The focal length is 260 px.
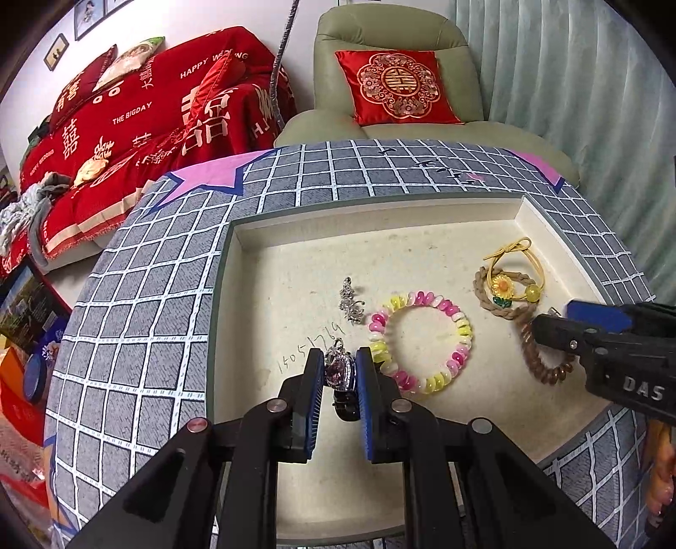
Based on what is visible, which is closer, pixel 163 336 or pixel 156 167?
pixel 163 336

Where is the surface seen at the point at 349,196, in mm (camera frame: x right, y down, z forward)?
(9, -98, 262)

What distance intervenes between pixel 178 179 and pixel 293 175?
21.5cm

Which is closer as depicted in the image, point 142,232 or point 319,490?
point 319,490

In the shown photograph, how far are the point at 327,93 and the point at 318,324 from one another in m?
1.051

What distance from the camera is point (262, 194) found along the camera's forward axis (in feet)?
0.898

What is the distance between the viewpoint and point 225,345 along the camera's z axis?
140 millimetres

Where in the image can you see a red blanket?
(140,118)

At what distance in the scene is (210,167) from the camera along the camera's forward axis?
13.70 inches

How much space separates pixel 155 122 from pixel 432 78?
134.9 cm

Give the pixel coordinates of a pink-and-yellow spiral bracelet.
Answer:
[420,342]

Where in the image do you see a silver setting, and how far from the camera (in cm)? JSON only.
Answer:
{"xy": [338, 373], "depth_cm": 12.4}

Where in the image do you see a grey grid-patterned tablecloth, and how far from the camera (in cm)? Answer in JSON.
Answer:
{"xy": [140, 304], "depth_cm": 18.5}

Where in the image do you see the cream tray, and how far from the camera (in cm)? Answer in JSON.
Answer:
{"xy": [380, 210], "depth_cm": 20.7}

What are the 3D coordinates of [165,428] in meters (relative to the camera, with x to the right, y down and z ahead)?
(-0.113, 0.089, 0.122)

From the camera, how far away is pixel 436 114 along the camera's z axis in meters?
0.745

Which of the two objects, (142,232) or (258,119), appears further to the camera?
(258,119)

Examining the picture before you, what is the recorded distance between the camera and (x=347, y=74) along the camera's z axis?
2.403 ft

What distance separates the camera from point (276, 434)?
0.069 metres

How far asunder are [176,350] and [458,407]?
0.623 feet

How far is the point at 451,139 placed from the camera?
2.158ft

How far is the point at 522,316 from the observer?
0.514 feet

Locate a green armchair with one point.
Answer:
(422,38)
